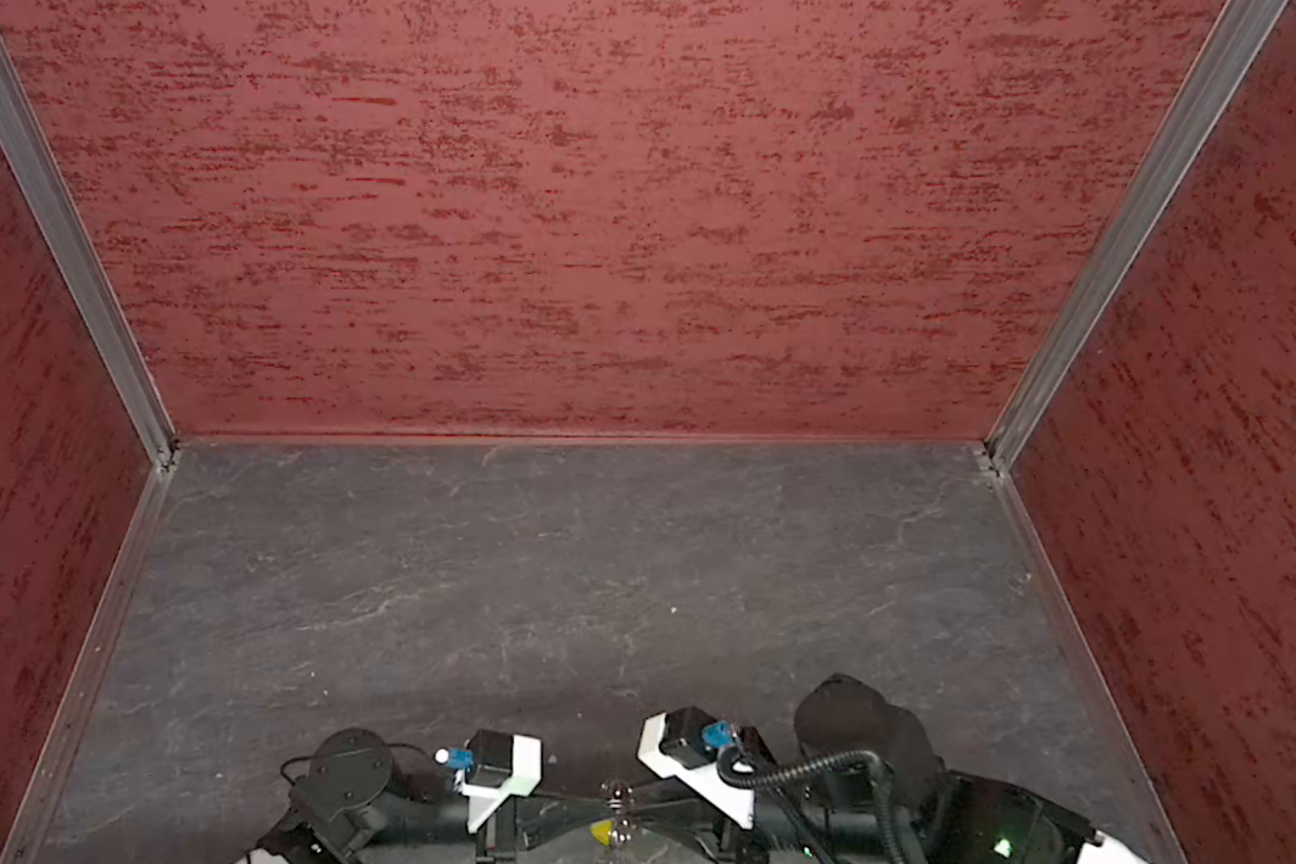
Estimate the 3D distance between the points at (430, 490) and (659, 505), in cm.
30.8
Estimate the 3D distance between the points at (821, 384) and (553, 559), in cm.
44.3
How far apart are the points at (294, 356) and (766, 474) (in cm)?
65.6
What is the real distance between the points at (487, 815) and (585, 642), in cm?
42.4
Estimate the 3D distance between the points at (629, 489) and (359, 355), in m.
0.398
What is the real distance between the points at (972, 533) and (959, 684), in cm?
25.0
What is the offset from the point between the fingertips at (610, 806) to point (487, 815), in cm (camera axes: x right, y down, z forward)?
-9.1, -0.9, -5.0
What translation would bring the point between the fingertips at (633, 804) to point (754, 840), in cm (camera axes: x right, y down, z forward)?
7.4, 0.0, -7.7
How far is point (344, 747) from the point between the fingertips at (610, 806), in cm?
21.0
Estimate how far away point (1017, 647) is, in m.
1.038
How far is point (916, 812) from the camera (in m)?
0.520
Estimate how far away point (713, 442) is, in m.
1.248
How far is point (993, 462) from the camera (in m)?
1.265
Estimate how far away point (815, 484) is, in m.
1.202
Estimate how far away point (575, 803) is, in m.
0.661
